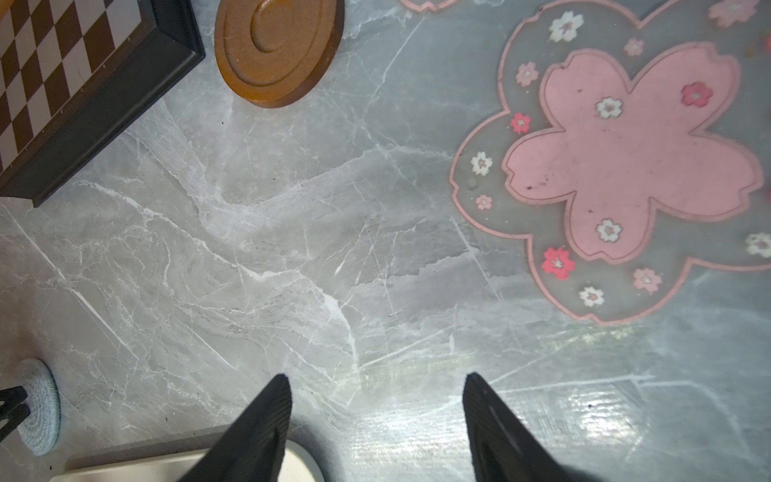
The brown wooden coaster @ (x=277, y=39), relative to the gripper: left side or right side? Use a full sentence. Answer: To grasp the brown wooden coaster, the jaws have to slide left.
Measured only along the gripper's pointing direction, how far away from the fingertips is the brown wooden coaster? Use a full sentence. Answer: Moving straight along its axis, the tool tip reaches the level of the brown wooden coaster after 0.180 metres.
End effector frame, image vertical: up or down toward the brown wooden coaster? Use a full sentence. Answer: Per the wrist feed, pointing the jaws at the brown wooden coaster needs a move up.
